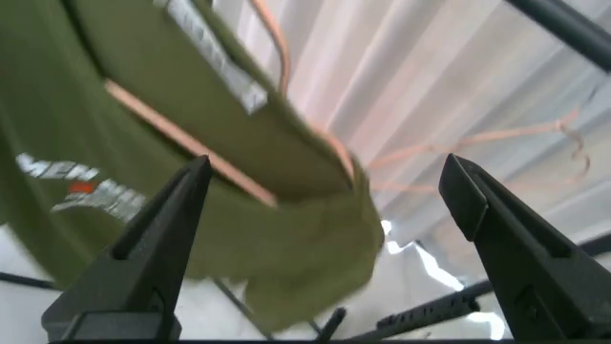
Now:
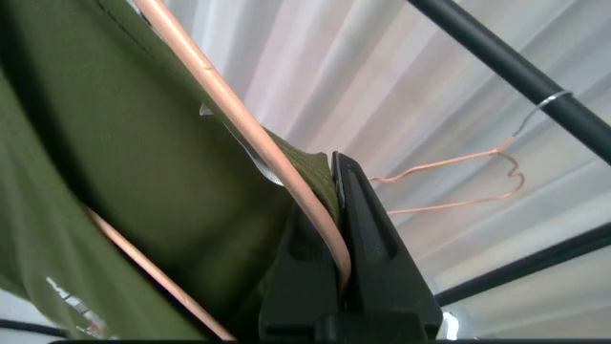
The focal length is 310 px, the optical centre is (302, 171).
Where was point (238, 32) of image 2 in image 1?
[282, 28]
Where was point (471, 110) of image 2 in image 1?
[527, 94]
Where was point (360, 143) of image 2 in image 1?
[405, 134]
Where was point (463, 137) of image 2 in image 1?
[518, 123]
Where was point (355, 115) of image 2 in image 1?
[400, 105]
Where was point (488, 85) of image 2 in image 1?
[547, 67]
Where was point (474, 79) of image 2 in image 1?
[531, 61]
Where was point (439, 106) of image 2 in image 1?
[491, 92]
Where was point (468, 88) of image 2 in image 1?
[524, 71]
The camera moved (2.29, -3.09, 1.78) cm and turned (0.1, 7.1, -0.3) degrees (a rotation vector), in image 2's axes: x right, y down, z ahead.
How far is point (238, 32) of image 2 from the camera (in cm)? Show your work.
In image 1: (282, 28)
Lens distortion: small
Corrected for the turn = (282, 28) rotated by (-0.1, -7.1, 0.3) degrees = (244, 26)
Shift in x = 244 - 238 = 6 px, too small to triangulate
Estimated depth ≈ 128.0 cm
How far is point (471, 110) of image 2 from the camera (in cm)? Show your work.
In image 1: (527, 94)
Lens distortion: small
Corrected for the turn = (527, 94) rotated by (-0.1, -7.1, 0.3) degrees = (473, 101)
Shift in y = 101 - 110 = -9 px, too small to triangulate
Estimated depth ≈ 95.9 cm
